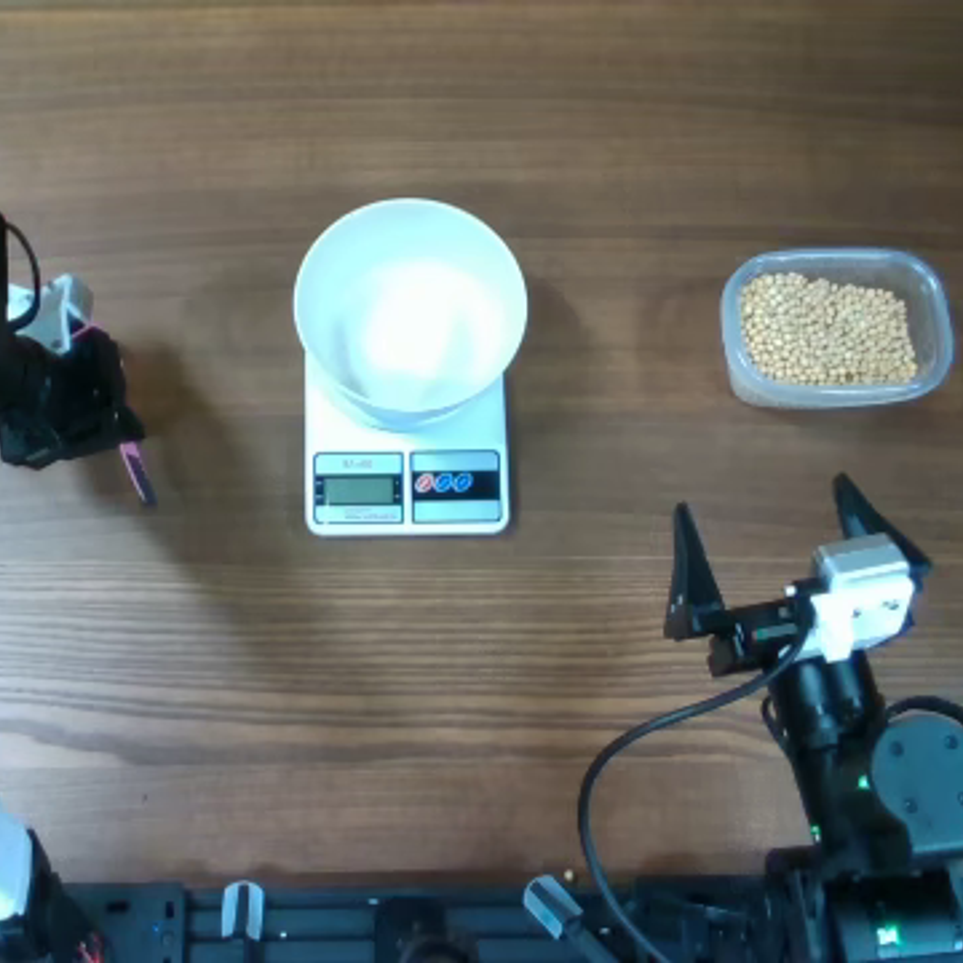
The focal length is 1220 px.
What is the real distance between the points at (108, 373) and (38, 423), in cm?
5.7
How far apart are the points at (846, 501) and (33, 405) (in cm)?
51.4
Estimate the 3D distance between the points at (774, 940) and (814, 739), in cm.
13.1
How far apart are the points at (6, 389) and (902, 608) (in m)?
0.550
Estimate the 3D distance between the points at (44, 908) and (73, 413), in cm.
31.8
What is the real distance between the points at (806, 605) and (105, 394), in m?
0.460
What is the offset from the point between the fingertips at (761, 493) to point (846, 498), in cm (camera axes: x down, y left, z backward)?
0.3, -4.9, 0.8
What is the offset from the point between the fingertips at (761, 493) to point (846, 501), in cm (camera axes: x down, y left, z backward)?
0.5, -5.1, 0.3
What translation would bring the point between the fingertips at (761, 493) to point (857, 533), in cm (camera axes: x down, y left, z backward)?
2.4, -5.8, 0.2
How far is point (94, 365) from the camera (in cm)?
83.2
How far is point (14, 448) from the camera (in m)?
0.850
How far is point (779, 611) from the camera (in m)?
0.682
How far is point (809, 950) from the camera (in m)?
0.638
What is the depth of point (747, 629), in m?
0.679
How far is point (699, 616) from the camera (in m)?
0.684
